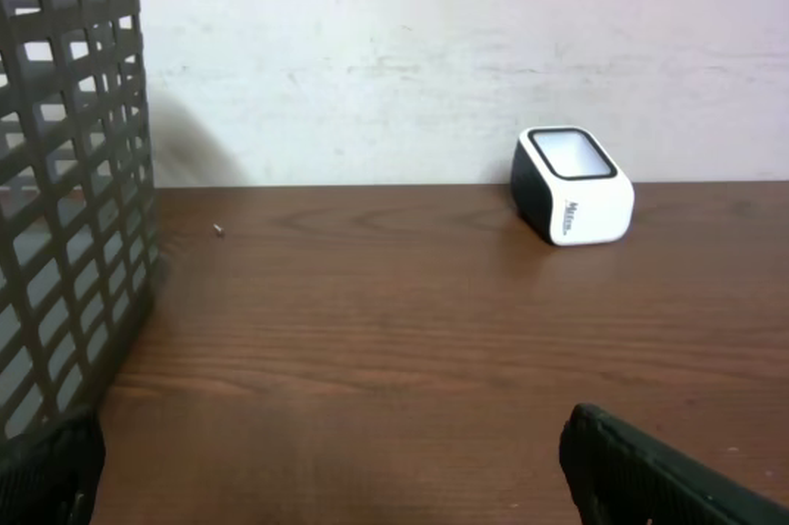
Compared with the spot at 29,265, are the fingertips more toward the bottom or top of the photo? The fingertips are nearer the bottom of the photo than the spot at 29,265.
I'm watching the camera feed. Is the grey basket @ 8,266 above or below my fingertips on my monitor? In the image, the grey basket @ 8,266 is above the fingertips.
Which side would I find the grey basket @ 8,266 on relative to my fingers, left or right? Left, as far as I can tell.
